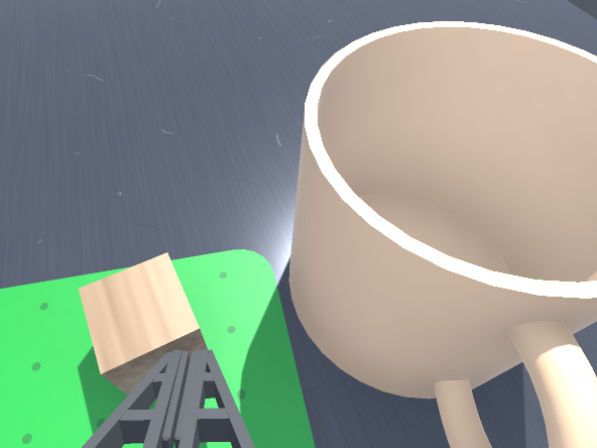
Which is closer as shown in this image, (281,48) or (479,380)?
(479,380)

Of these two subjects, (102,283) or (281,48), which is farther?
(281,48)

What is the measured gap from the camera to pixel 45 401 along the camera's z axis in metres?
0.123

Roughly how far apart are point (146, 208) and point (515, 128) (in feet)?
0.479

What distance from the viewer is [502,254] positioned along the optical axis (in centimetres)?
16.5

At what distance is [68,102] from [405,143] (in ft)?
0.594

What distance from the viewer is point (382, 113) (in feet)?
0.468

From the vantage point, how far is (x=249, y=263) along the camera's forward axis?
159 millimetres

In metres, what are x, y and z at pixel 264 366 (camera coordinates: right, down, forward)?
(-0.012, 0.050, 0.136)

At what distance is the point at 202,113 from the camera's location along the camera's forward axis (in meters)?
0.212

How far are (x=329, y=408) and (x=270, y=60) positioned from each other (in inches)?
7.81

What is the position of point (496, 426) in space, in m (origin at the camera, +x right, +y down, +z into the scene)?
(0.063, 0.065, 0.132)

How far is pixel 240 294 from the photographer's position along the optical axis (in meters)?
0.151

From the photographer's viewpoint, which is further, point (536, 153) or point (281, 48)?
point (281, 48)

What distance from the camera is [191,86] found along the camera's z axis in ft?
0.737

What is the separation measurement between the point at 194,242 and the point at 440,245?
101 millimetres

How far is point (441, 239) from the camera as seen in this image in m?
0.168
